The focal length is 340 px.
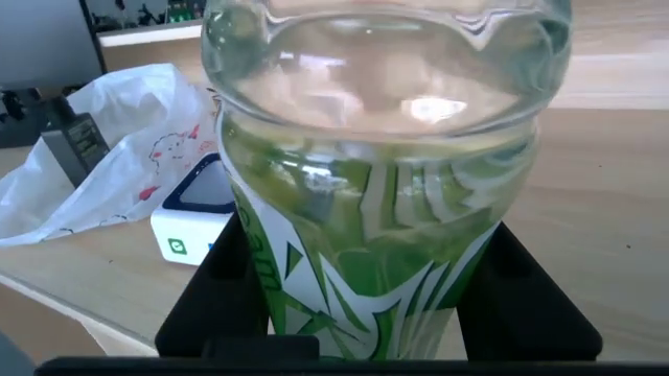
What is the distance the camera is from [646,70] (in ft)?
1.396

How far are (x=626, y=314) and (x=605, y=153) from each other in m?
0.214

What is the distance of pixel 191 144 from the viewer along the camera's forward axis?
1.539 feet

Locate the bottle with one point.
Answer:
(382,179)

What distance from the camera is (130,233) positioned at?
1.261 ft

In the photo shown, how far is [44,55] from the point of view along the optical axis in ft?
2.423

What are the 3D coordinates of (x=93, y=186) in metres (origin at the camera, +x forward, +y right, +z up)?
(0.376, -0.263, 0.004)

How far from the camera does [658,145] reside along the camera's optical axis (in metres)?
0.362

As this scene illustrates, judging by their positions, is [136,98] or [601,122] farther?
[136,98]

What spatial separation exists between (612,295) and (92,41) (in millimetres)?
915

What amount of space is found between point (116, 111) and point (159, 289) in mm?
428

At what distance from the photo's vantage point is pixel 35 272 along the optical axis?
0.355 meters

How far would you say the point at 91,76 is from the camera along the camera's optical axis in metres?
0.734

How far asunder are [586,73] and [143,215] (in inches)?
23.49

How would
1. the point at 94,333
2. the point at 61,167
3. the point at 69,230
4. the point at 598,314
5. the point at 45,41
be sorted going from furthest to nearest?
the point at 45,41 → the point at 61,167 → the point at 69,230 → the point at 94,333 → the point at 598,314

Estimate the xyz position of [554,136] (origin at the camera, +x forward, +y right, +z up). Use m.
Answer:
(0.409, 0.269, 0.065)

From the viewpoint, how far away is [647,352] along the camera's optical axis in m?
0.202
